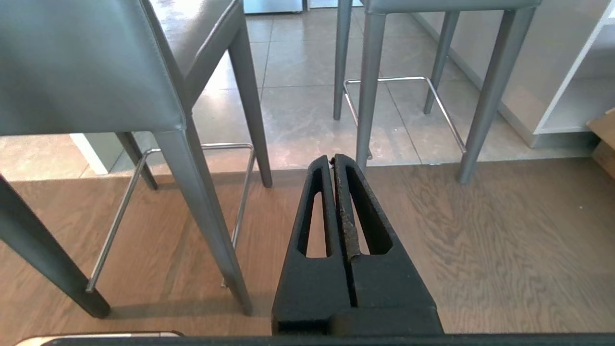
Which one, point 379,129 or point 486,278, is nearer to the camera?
point 486,278

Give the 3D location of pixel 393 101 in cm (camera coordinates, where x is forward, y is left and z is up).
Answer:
(142.4, -38.2, 33.9)

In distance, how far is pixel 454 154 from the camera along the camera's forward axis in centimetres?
114.5

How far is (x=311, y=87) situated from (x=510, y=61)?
36.49 inches

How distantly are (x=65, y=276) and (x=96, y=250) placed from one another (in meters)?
0.292

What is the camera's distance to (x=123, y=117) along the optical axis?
350 millimetres

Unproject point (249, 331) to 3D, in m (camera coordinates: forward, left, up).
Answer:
(0.728, 0.144, -0.371)

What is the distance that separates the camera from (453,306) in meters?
0.750

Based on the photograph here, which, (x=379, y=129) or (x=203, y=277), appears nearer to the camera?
(x=203, y=277)

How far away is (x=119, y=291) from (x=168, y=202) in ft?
0.983

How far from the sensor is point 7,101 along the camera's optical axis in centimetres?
33.4

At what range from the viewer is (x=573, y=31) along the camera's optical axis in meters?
0.870

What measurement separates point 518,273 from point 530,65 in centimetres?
70.5

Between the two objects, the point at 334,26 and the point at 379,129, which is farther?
the point at 334,26

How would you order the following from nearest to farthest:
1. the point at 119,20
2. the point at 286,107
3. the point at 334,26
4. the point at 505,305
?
the point at 119,20 → the point at 505,305 → the point at 286,107 → the point at 334,26

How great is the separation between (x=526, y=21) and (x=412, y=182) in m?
0.533

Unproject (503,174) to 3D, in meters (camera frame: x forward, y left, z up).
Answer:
(1.058, -0.664, 0.002)

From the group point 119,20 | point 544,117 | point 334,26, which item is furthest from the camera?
point 334,26

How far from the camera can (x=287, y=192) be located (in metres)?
1.027

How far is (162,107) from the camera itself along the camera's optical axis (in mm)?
340

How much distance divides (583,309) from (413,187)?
510 millimetres

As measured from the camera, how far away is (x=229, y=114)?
1.360 metres

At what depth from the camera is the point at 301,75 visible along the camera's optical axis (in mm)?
1620
